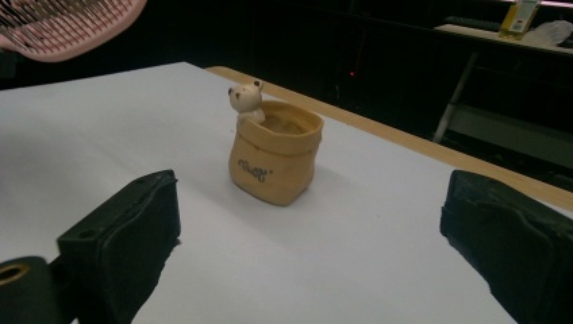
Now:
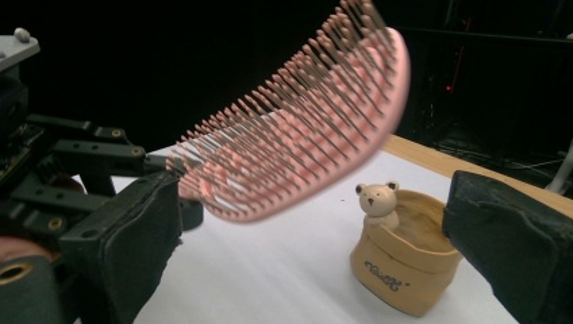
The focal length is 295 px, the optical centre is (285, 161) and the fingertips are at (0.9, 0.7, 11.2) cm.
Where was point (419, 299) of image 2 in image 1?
[282, 185]
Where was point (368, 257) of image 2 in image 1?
[240, 155]
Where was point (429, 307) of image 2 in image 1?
[293, 196]
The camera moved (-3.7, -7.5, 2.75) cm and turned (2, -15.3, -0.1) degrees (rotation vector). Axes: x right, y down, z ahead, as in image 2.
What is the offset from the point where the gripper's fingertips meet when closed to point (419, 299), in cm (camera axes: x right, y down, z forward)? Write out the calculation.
In image 1: (282, 185)
Lens distortion: small
Corrected for the turn = (282, 185) rotated by (-2, 15.3, 0.1) degrees = (363, 197)
Disparity in y = 197 - 299 = -102 px
Pixels from centre = 197 - 161 = 36 px
Depth = (focal length * move down - pixels from centre * move ahead) / disparity = (295 * (-7.5) - 36 * 2.75) / (-102) = (-2212.5 - 99) / (-102) = -2311.5 / (-102) = 22.7 cm
Right of the camera = (x - centre x) * depth / focal length = (419 - 285) * 22.7 / 295 = 10.3 cm
Down from the camera = (y - centre y) * depth / focal length = (299 - 161) * 22.7 / 295 = 10.6 cm
From the fingertips = (right, down, depth) - fingertips = (10.3, 10.6, 22.7) - (0.9, 0.7, 11.2) = (9.4, 9.9, 11.5) cm
Between the fingers? no
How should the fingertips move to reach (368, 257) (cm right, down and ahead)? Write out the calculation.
In image 1: (240, 155)
Lens distortion: small
Corrected for the turn = (240, 155) rotated by (-2, 15.3, 0.1) degrees = (319, 165)
Disparity in y = 165 - 257 = -92 px
Pixels from centre = 165 - 161 = 4 px
Depth = (focal length * move down - pixels from centre * move ahead) / disparity = (295 * (-7.5) - 4 * 2.75) / (-92) = (-2212.5 - 11) / (-92) = -2223.5 / (-92) = 24.2 cm
Right of the camera = (x - centre x) * depth / focal length = (368 - 285) * 24.2 / 295 = 6.8 cm
Down from the camera = (y - centre y) * depth / focal length = (257 - 161) * 24.2 / 295 = 7.9 cm
From the fingertips = (right, down, depth) - fingertips = (6.8, 7.9, 24.2) - (0.9, 0.7, 11.2) = (5.9, 7.2, 13.0) cm
Between the fingers? no
